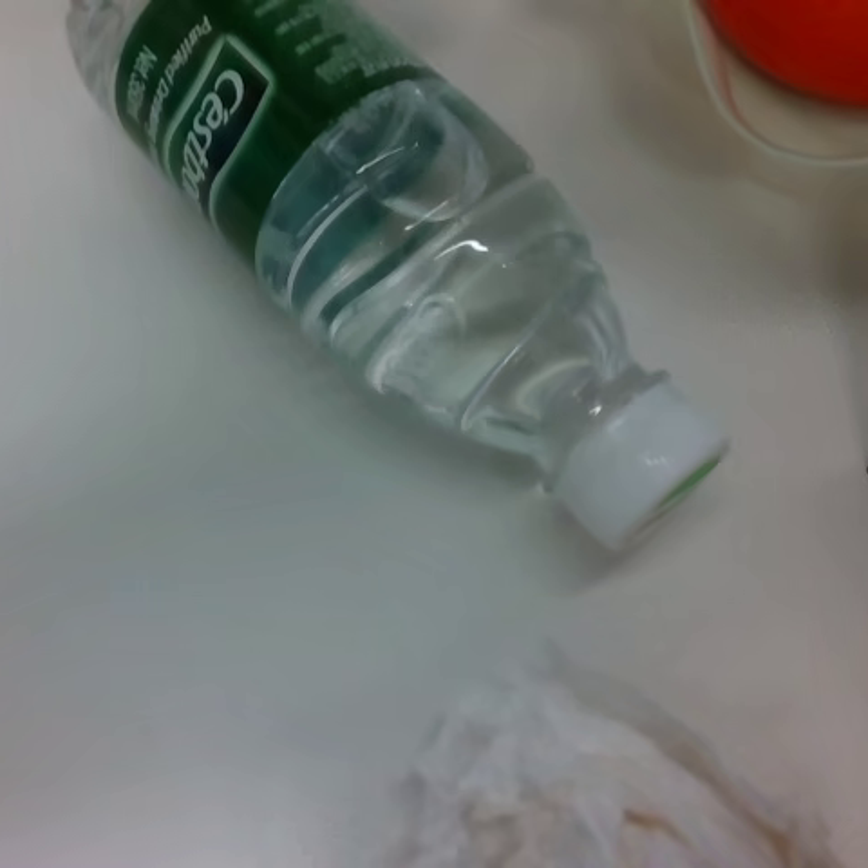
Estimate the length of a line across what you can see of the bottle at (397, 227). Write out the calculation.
True span ≈ 5.6 cm
Edge pixels: (301, 324), (498, 127)
Span in the image = √((498 - 301)² + (324 - 127)²) = 279 px
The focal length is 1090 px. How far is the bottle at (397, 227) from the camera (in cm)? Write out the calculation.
Distance from the camera = focal length · true span / span in the image = 1090 · 5.6 / 279 = 21.9 cm
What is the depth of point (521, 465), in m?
0.247
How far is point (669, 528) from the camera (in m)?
0.240
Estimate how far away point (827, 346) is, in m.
0.261
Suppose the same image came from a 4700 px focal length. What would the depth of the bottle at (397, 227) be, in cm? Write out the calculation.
Distance from the camera = focal length · true span / span in the image = 4700 · 5.6 / 279 = 94.3 cm
